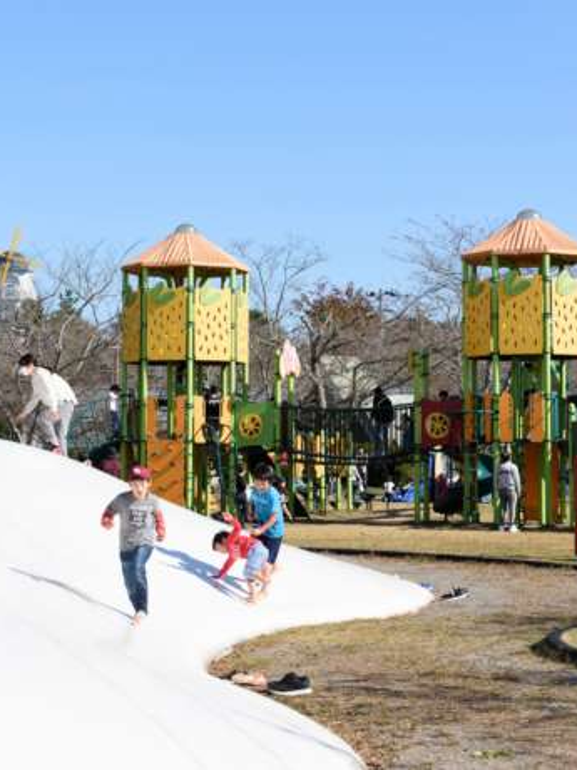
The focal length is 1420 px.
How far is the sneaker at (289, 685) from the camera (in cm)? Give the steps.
Edge pixels: (267, 684), (312, 684)
True size parallel to the image plane ≈ 34.3 cm
Apparent size = 312 - 267 = 45 px
Distance from the camera = focal length * true size / apparent size = 1420 * 34.3 / 45 = 1082.4 cm
